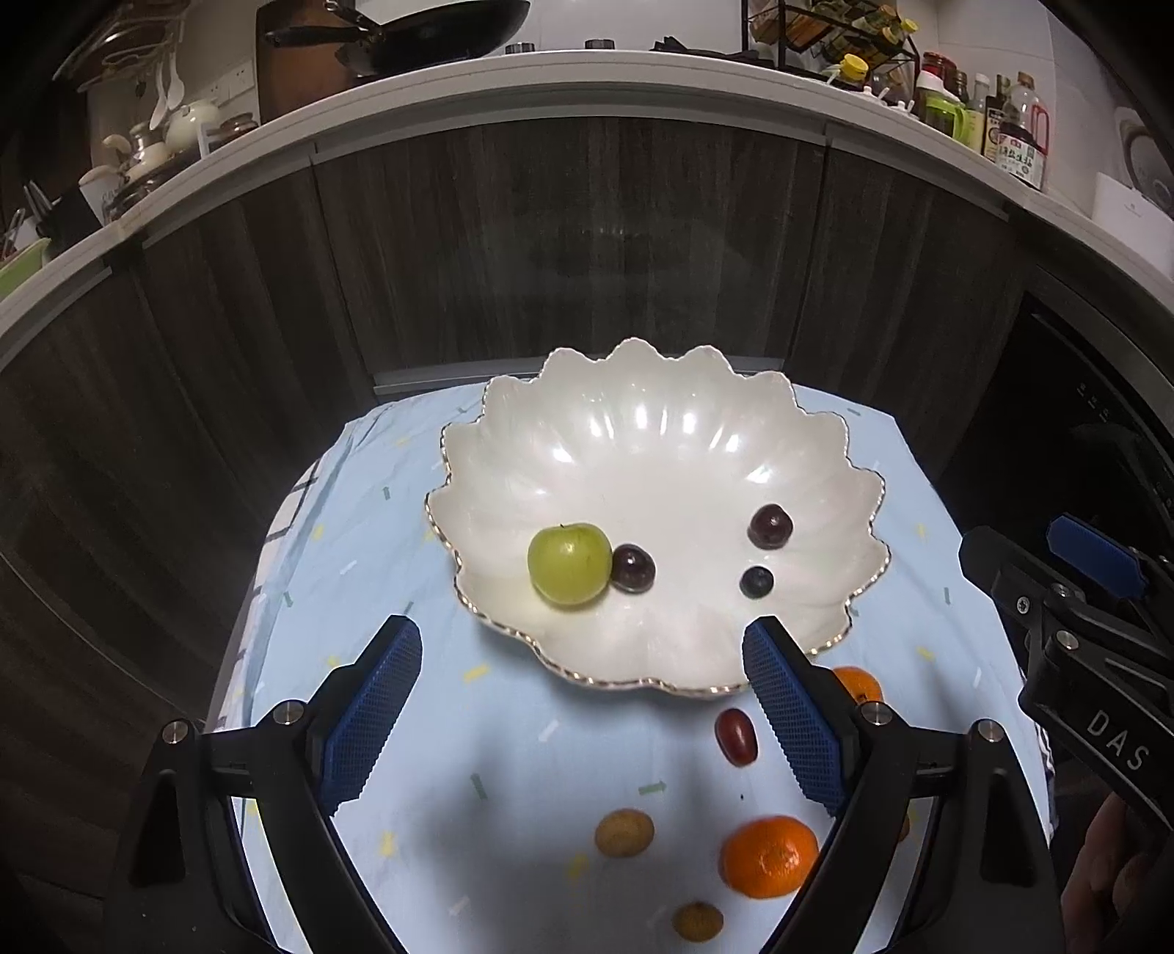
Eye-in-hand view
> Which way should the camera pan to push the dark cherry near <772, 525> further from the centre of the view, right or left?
Left
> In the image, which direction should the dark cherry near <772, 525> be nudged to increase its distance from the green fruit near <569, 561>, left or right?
Right
